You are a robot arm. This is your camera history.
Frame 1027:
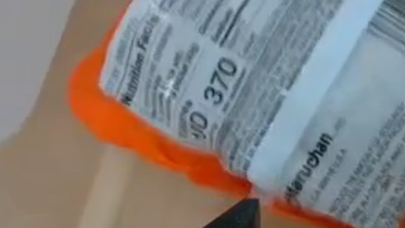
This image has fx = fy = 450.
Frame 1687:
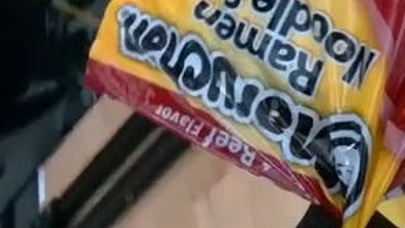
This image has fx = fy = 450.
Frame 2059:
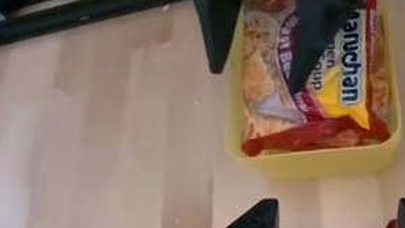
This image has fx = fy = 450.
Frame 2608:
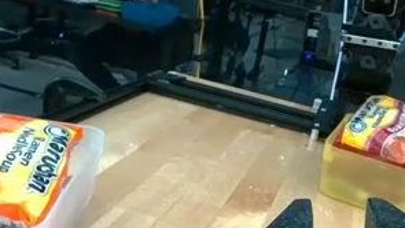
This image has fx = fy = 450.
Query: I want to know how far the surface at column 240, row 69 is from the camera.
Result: 341.2 cm.
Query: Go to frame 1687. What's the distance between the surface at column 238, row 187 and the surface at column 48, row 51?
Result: 176.0 cm.
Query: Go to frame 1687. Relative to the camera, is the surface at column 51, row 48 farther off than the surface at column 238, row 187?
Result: Yes.
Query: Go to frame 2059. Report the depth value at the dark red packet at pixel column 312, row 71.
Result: 29.3 cm.
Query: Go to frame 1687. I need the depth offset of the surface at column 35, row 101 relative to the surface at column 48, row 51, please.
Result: 51.5 cm.
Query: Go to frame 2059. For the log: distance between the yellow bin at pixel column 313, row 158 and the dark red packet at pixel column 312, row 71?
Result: 6.0 cm.
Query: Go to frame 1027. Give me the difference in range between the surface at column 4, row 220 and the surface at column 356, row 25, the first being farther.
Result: 6.6 cm.
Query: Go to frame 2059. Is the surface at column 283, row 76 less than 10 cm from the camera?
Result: No.
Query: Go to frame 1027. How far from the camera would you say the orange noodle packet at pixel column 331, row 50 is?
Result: 10.3 cm.
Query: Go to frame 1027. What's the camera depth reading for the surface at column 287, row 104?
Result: 10.6 cm.
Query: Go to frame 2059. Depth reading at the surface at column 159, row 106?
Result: 45.2 cm.
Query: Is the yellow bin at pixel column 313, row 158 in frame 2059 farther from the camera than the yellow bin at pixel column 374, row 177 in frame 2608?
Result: No.
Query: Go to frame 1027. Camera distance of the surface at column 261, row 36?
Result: 11.1 cm.
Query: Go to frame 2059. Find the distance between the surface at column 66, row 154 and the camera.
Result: 47.2 cm.
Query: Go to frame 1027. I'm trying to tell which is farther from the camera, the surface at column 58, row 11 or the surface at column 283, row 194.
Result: The surface at column 58, row 11.
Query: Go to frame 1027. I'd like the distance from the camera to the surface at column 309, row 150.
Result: 10.5 cm.
